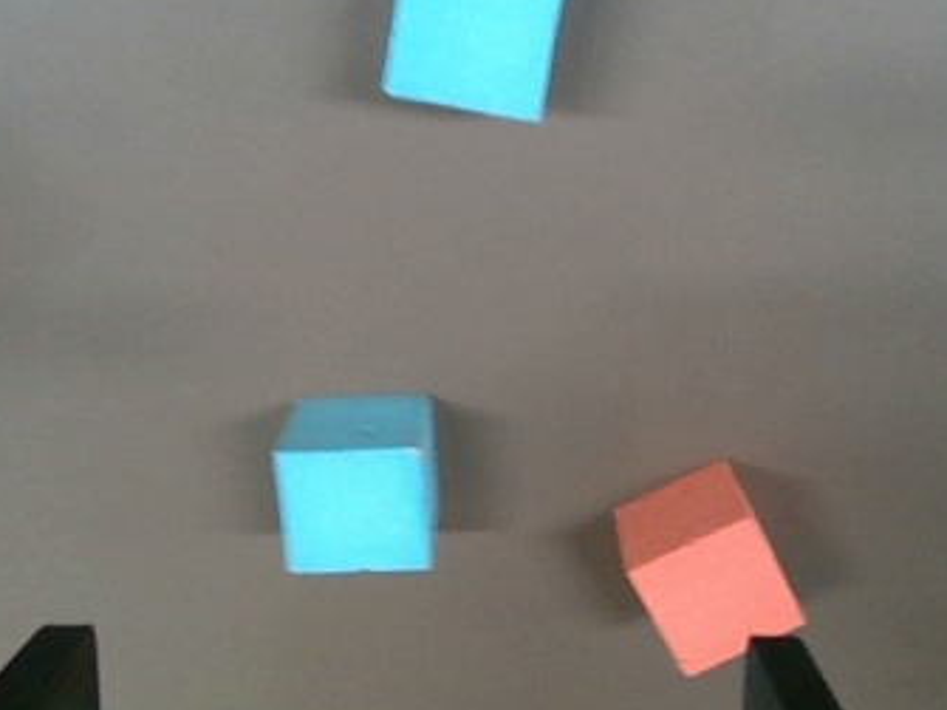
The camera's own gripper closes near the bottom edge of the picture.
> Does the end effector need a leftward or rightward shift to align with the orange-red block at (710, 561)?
right
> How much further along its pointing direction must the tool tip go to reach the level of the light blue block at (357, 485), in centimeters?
30.0cm
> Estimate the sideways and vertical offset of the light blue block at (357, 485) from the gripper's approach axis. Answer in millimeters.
48mm left, 54mm down
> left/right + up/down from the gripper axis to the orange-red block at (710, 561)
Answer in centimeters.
10.5cm right, 9.0cm down
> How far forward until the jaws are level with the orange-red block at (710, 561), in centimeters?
30.8cm
